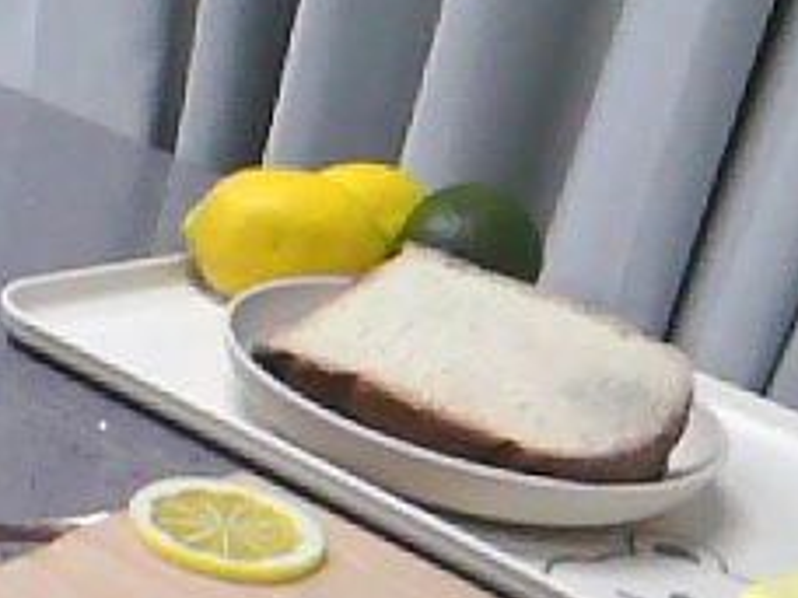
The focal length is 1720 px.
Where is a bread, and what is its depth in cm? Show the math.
Pixel: (439, 351)
Endpoints: (316, 308), (678, 437)
Size in the image = √((678 - 316)² + (437 - 308)²) = 384 px
Physical size ≈ 13.9 cm
Distance from the camera = focal length × physical size / size in the image = 1720 × 13.9 / 384 = 62.3 cm
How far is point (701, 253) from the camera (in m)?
0.848
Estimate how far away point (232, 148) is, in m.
1.038
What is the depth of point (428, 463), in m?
0.567
